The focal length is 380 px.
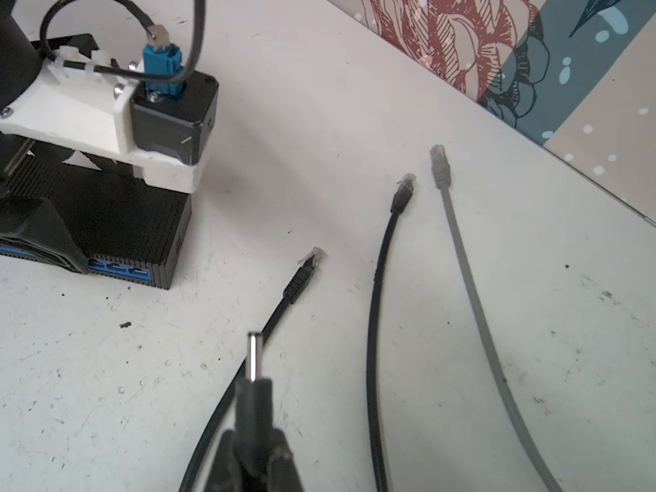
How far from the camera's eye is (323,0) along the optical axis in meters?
0.54

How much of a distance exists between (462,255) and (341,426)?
0.551ft

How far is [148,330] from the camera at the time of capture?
22.7 centimetres

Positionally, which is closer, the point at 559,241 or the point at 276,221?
the point at 276,221

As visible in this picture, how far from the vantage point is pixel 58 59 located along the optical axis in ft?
0.54

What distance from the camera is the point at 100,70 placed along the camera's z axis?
0.517ft

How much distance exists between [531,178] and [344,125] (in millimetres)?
188

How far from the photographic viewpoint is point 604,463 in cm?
27.6

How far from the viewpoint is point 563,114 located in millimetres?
471

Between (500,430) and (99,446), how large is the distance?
0.24 metres

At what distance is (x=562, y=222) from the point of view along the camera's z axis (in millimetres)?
395

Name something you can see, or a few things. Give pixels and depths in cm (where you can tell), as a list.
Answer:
- grey cable (471, 278)
- black network cable (290, 292)
- slim black barrel plug (255, 384): 8.1 cm
- switch port (116, 268): 22.6 cm

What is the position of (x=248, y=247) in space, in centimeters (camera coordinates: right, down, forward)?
(-6.1, 0.1, 28.2)

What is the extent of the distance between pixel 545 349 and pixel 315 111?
27.0 centimetres

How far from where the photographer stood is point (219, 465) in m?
0.08

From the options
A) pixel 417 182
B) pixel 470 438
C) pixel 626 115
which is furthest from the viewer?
pixel 626 115

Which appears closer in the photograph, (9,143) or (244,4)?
(9,143)

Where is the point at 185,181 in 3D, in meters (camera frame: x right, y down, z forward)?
(-0.067, -0.028, 0.170)
